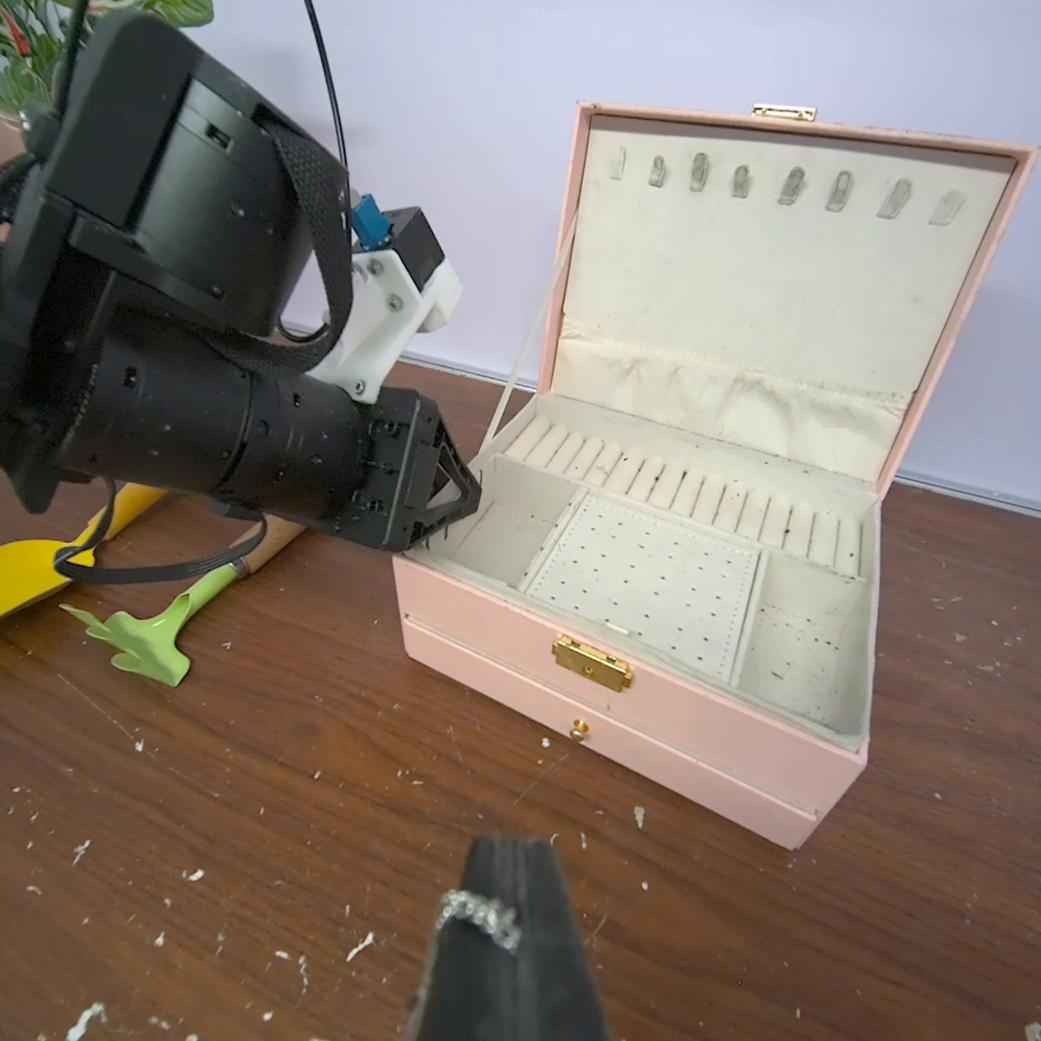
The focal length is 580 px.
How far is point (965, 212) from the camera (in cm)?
31.3
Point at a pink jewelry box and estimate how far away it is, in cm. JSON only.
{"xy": [649, 594], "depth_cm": 32.0}
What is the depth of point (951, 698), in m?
0.37
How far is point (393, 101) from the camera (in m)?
0.53
